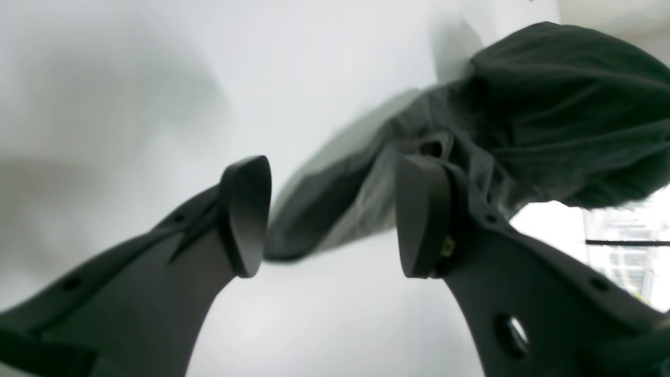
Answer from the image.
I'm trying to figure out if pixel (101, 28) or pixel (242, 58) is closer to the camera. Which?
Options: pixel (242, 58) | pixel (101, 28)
pixel (101, 28)

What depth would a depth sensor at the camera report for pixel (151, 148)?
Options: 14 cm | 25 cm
14 cm

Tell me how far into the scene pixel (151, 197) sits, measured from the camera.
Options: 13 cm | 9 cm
13 cm

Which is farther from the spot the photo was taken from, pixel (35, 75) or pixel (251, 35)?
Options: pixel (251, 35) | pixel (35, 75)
pixel (251, 35)

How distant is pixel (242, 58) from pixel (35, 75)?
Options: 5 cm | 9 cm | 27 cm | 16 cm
9 cm

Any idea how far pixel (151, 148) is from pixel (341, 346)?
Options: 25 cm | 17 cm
17 cm

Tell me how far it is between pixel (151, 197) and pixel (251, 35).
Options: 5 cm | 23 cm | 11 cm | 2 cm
11 cm

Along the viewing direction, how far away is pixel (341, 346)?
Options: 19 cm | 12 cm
19 cm

